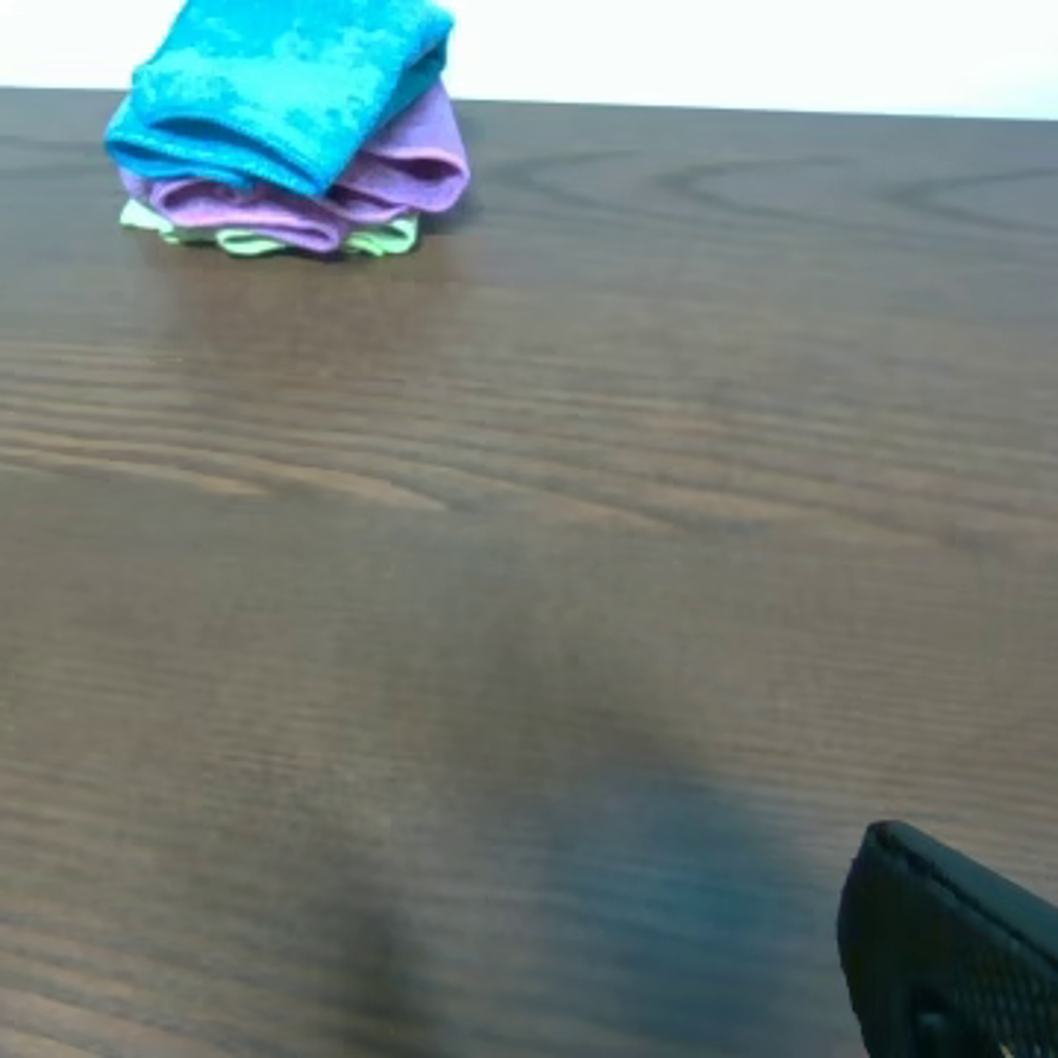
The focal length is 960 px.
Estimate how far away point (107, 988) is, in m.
0.215
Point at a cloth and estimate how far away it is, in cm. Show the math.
Position in the image: (277, 77)
Edge pixels: (127, 98), (415, 98)
Size in the image = 415 − 127 = 288 px
Physical size ≈ 12.5 cm
Depth = focal length × physical size / size in the image = 960 × 12.5 / 288 = 41.7 cm
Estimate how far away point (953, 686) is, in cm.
26.8
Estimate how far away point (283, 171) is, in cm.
39.0
